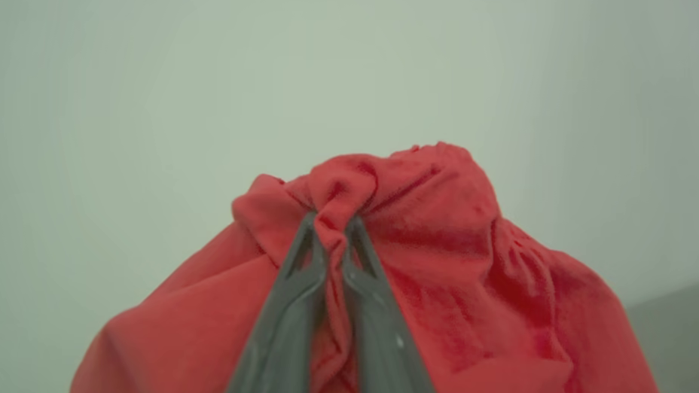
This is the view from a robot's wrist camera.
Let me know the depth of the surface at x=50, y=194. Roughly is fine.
16 in
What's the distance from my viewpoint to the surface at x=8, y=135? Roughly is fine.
15 in
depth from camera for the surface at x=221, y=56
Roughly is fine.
18 in
